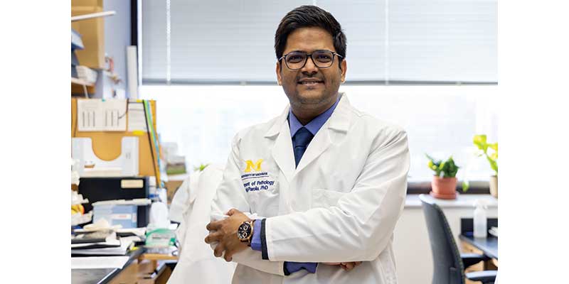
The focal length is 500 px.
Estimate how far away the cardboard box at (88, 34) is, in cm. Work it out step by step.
Endpoints: (88, 0), (88, 67)
True size ≈ 41.3 cm
Size in the image = 67 - 0 = 67 px
Distance = focal length · true size / size in the image = 500 · 41.3 / 67 = 308.2 cm
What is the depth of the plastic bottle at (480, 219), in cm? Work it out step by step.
Endpoints: (480, 200), (480, 238)
True size ≈ 23.7 cm
Size in the image = 238 - 200 = 38 px
Distance = focal length · true size / size in the image = 500 · 23.7 / 38 = 311.8 cm
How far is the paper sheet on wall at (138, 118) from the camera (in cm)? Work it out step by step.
Endpoints: (137, 101), (137, 131)
True size ≈ 16.7 cm
Size in the image = 131 - 101 = 30 px
Distance = focal length · true size / size in the image = 500 · 16.7 / 30 = 278.3 cm
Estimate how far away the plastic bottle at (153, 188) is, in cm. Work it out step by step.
Endpoints: (152, 176), (154, 200)
True size ≈ 13.0 cm
Size in the image = √((154 - 152)² + (200 - 176)²) = 24 px
Distance = focal length · true size / size in the image = 500 · 13.0 / 24 = 270.8 cm
